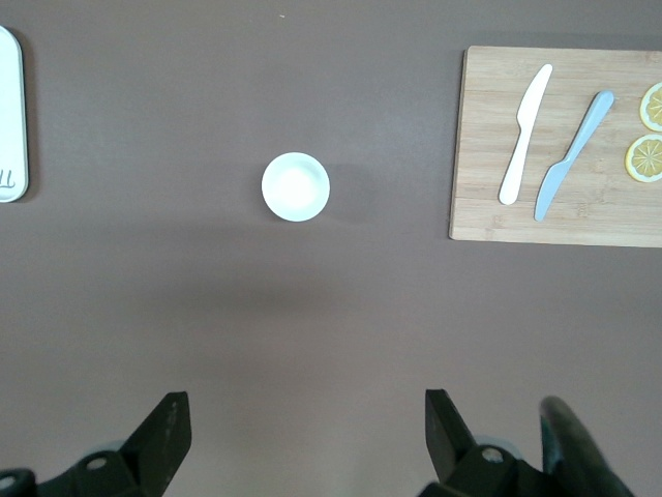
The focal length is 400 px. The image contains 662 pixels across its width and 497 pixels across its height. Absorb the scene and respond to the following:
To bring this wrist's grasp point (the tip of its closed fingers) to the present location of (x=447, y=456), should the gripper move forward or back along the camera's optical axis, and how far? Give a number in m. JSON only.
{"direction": "back", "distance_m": 0.044}

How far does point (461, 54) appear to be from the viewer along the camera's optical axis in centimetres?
49.5

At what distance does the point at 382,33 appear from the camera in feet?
1.615

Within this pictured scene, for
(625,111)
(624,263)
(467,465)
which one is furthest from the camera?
(624,263)

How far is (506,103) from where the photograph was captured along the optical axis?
19.22 inches

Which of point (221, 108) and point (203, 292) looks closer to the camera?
point (221, 108)

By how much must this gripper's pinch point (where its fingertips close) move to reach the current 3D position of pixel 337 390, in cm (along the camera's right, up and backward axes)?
(1.7, -14.2, -41.1)

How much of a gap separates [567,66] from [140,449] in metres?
0.571

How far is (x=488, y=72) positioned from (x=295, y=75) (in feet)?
0.780

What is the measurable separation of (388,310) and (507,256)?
17.6 centimetres

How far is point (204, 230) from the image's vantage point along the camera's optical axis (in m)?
0.538

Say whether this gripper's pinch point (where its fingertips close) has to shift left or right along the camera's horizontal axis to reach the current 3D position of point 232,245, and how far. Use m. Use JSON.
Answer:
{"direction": "left", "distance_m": 0.126}

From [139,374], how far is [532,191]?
1.955 ft

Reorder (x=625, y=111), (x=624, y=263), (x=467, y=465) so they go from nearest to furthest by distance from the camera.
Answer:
1. (x=467, y=465)
2. (x=625, y=111)
3. (x=624, y=263)

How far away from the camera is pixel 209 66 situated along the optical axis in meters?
0.502

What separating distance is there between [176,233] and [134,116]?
0.521ft

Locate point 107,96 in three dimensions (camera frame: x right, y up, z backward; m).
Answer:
(-0.291, 0.197, -0.510)

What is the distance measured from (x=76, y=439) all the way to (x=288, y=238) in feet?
1.467

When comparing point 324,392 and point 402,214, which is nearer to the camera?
point 402,214

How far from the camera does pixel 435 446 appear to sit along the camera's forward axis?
0.133 m

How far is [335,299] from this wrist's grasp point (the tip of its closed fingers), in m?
0.389

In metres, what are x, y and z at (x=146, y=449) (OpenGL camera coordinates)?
(-0.054, -0.057, -0.114)

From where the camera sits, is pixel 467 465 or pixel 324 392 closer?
pixel 467 465

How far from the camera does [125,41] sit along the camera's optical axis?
0.498 m

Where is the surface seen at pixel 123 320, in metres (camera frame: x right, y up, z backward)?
(-0.296, -0.099, -0.562)

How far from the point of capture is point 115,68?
1.654 ft

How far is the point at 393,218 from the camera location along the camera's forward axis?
53.2 centimetres
